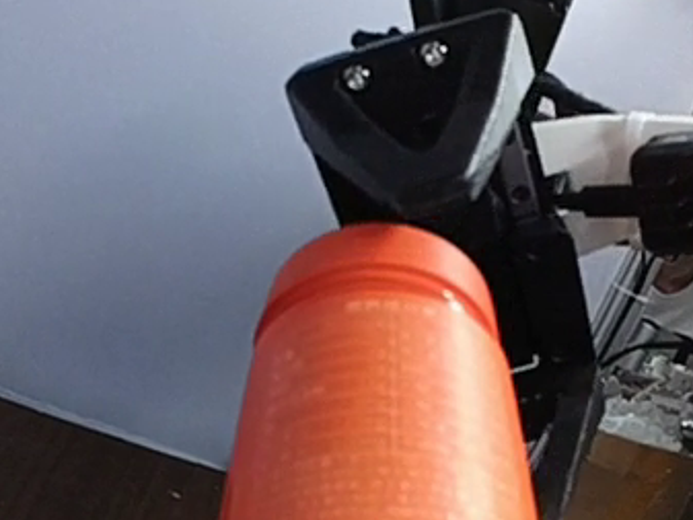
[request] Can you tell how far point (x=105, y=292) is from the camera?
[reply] It's roughly 28.4 inches from the lens.
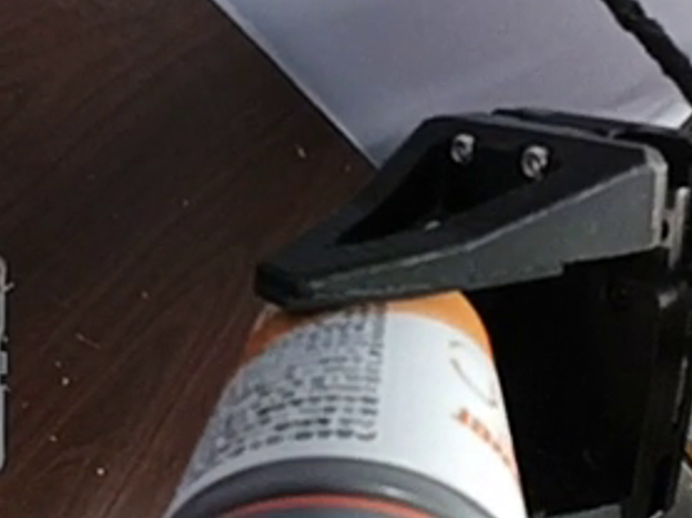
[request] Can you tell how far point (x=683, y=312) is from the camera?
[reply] It's roughly 7.0 inches from the lens.
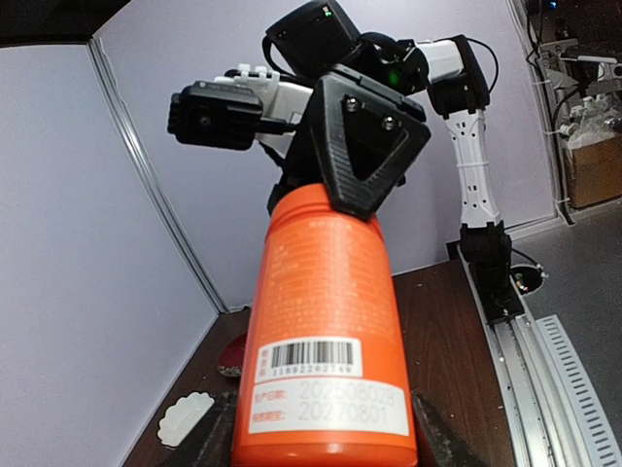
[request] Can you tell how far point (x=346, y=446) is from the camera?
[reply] It's roughly 2.4 inches from the lens.
